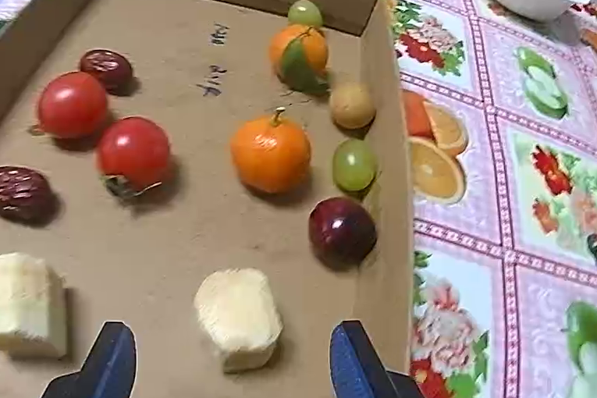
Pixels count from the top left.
Which way, left or right in the camera view, would the tomato near x=70, y=103 need to slide to close the horizontal gap with the green grape near x=353, y=159? right
With a horizontal ruler's zero at the left edge of the photo, which has the larger reading, the tomato near x=70, y=103 or the orange near x=270, y=149? the orange
